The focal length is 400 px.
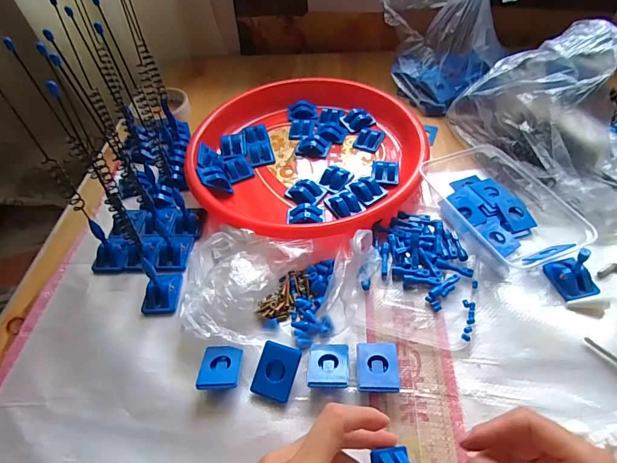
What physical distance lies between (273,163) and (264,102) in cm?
11.6

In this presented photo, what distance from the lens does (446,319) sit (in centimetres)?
37.3

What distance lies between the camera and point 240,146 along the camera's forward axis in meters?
0.56

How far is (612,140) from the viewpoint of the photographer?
474 millimetres

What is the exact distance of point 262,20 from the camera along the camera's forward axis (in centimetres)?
73.9

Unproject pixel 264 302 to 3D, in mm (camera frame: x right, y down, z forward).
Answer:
(-43, 70, 397)

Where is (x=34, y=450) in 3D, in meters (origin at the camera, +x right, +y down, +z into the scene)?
(-0.217, 0.174, 0.325)

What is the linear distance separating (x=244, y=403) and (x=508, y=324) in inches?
9.73

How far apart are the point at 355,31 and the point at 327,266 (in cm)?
51.3

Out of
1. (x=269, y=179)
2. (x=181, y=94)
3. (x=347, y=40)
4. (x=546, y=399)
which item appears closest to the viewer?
(x=546, y=399)

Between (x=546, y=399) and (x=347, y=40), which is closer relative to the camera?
(x=546, y=399)

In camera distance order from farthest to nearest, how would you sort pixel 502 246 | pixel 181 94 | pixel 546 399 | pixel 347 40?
1. pixel 347 40
2. pixel 181 94
3. pixel 502 246
4. pixel 546 399

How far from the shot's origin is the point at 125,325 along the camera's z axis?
0.40 m

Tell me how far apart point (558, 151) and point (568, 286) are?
0.15 metres

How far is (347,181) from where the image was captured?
1.653ft

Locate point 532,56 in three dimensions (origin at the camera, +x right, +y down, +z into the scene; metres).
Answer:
(0.270, -0.209, 0.472)

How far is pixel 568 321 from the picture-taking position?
1.196 ft

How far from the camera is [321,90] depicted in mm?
600

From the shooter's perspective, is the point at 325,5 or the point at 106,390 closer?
the point at 106,390

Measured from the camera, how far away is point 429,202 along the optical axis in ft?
1.55

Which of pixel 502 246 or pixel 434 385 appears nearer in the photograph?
pixel 434 385

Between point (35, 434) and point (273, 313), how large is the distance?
21.5 cm

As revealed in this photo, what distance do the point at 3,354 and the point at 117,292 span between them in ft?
0.36
